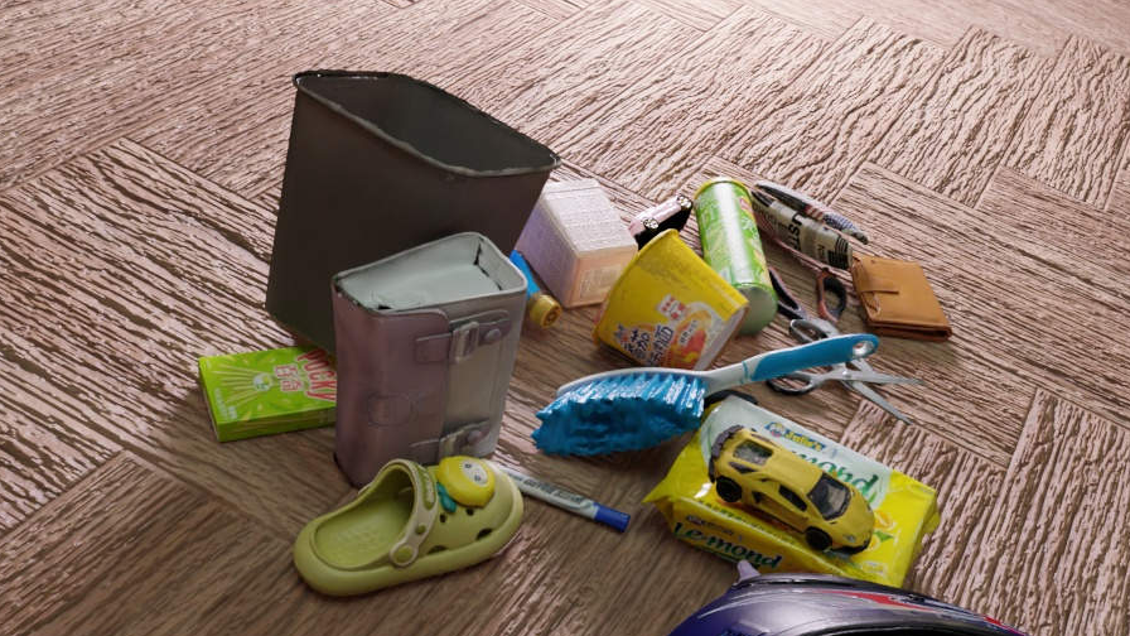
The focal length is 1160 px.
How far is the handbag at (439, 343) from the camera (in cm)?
96.0
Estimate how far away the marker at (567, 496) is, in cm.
101.4
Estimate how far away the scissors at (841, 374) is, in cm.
122.8
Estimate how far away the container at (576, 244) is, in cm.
123.9
